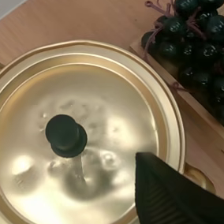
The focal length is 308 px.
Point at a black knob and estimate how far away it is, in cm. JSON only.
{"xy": [65, 135], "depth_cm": 20.8}
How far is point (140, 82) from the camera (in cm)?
24.4
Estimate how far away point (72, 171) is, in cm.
22.3
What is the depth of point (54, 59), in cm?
26.2
